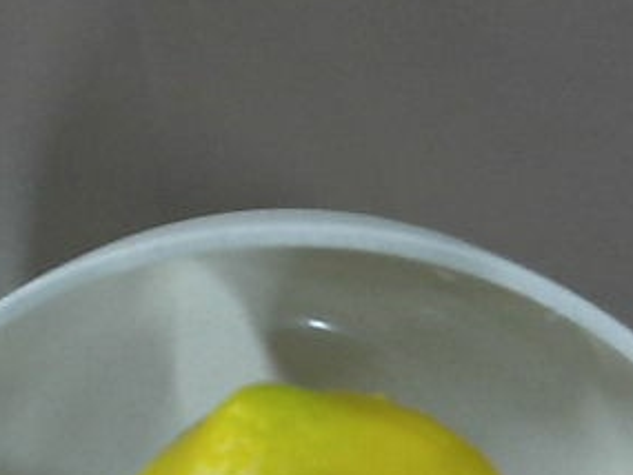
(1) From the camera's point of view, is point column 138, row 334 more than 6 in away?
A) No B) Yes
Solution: B
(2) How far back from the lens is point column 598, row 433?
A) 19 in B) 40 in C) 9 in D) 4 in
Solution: C
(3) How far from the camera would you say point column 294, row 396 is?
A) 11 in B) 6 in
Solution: B
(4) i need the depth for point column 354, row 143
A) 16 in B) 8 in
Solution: B
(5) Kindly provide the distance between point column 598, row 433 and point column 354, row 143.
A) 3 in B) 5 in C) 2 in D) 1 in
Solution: A
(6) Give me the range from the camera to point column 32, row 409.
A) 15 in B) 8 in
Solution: B
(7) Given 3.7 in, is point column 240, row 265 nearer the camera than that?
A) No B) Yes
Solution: A
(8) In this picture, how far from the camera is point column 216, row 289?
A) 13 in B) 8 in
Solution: B
